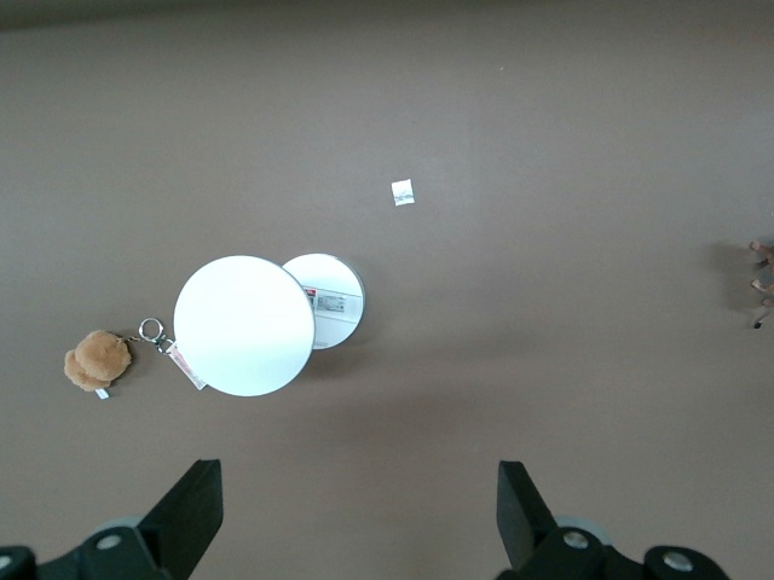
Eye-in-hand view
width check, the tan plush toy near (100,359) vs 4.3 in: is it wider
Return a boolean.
false

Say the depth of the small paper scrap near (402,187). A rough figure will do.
About 23 in from the camera.

